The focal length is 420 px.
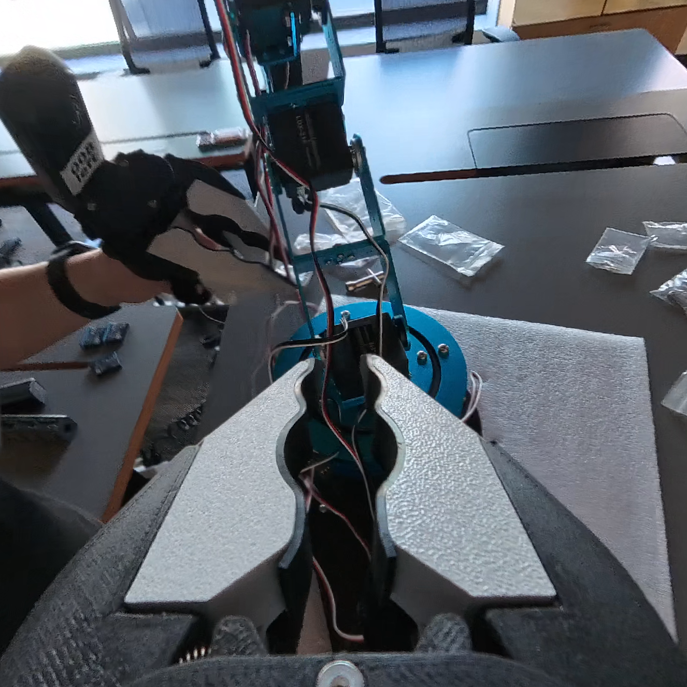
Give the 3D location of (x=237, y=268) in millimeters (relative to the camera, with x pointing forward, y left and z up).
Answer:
(290, 70, 46)

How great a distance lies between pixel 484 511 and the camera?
0.07m

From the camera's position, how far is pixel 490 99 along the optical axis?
152.1cm

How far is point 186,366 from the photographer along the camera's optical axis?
1767 mm

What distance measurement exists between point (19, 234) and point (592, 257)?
3018 millimetres

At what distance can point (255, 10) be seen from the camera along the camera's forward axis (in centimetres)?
25.7

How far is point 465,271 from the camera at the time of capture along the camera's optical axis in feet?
1.38

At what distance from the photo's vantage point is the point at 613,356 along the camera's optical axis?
33.7 cm

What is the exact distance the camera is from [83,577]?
0.06 m

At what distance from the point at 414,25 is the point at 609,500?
7.772 ft

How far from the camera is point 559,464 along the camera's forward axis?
282mm

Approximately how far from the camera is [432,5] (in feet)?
6.80

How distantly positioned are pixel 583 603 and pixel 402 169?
0.56 metres

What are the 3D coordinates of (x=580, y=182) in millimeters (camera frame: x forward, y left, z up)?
(501, -270, 175)

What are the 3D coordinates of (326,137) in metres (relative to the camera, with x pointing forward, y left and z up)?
(0.253, 0.009, 0.112)

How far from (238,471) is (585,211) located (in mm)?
501
